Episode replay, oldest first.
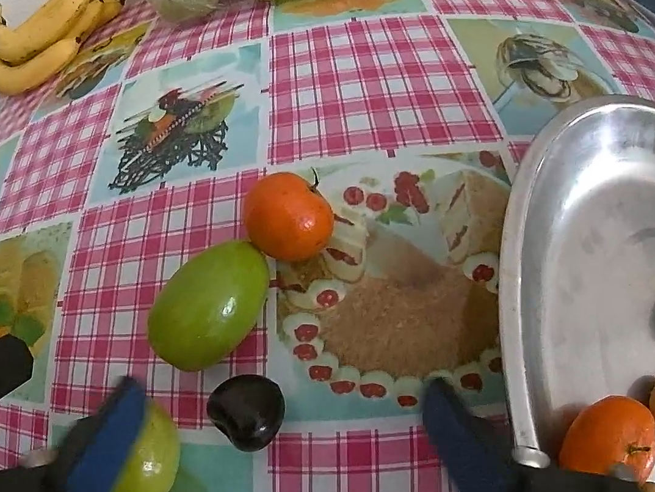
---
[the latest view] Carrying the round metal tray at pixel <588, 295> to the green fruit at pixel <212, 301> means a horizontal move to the left in the frame.
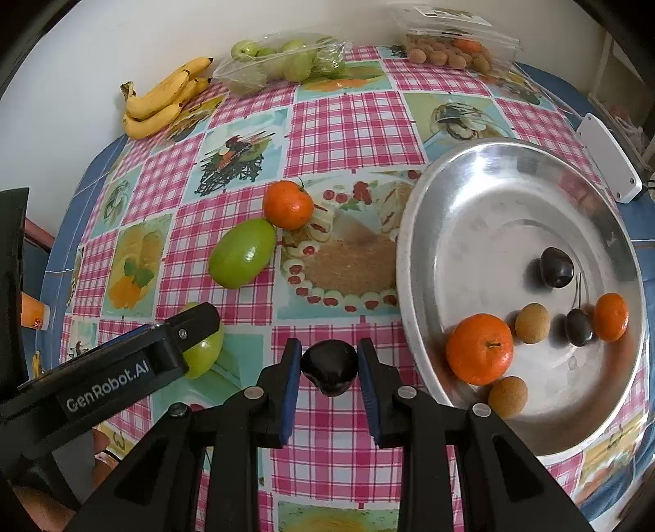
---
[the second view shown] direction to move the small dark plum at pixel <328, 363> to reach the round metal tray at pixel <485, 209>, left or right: right
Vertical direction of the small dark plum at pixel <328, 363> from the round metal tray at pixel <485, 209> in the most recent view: down
